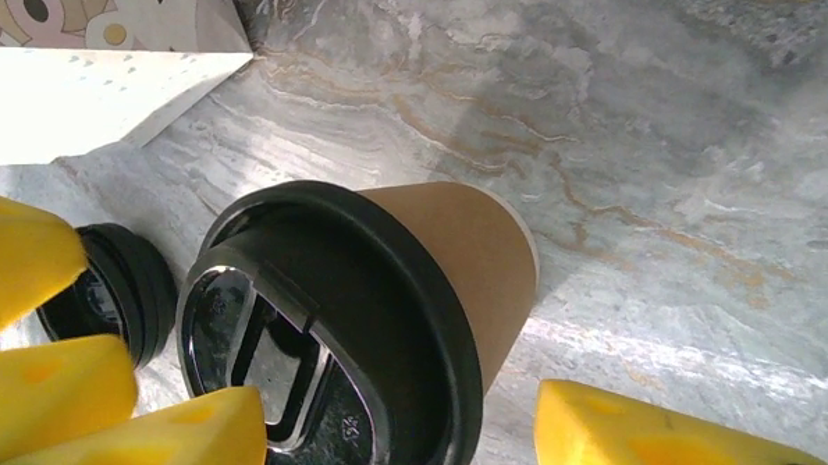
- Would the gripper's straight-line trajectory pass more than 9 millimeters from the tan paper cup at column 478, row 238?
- Yep.
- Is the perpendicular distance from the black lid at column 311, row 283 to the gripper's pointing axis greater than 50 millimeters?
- Nope.
